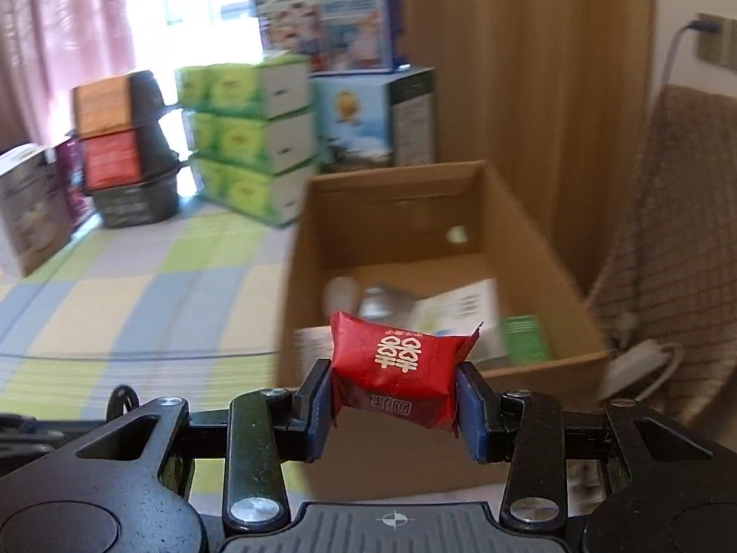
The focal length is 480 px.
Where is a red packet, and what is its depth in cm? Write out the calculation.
Pixel: (399, 372)
Edges: (395, 416), (404, 329)
Apparent size = sqrt((404 - 395)**2 + (416 - 329)**2) = 87 px
Physical size ~ 2.6 cm
Depth = focal length * physical size / apparent size = 480 * 2.6 / 87 = 14.3 cm
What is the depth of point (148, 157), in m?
0.694
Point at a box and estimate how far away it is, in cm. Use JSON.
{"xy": [428, 461], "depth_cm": 30.8}
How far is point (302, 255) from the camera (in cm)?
44.8
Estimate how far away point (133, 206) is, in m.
0.723
